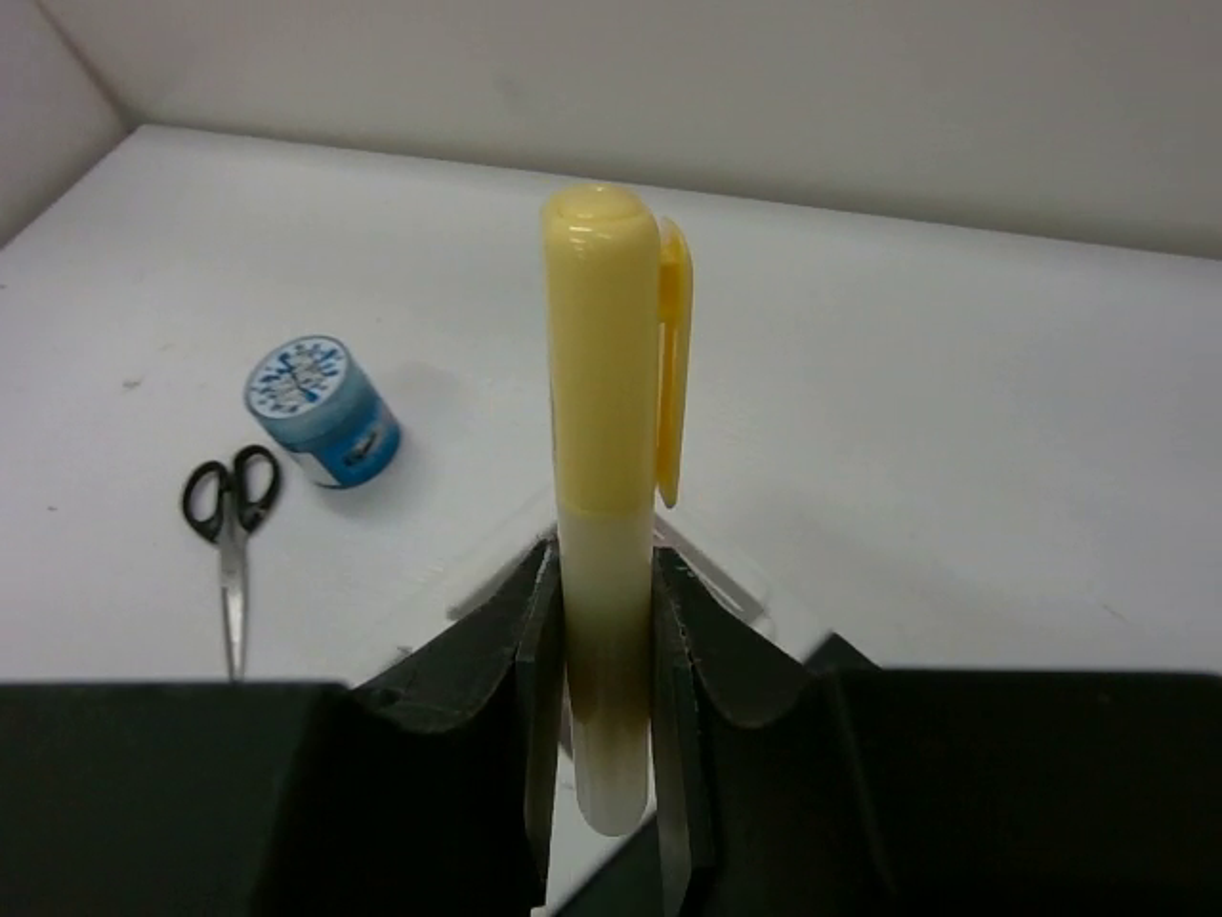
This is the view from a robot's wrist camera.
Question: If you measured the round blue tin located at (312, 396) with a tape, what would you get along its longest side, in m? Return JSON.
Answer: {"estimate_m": 0.090}

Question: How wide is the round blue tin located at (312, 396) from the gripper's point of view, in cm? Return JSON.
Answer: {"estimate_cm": 5.9}

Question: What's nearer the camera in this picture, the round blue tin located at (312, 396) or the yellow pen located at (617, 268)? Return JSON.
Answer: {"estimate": "yellow pen"}

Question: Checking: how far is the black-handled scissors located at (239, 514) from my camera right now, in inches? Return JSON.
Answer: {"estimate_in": 18.0}

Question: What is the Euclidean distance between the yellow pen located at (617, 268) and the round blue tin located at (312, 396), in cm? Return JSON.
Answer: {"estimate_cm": 36.4}

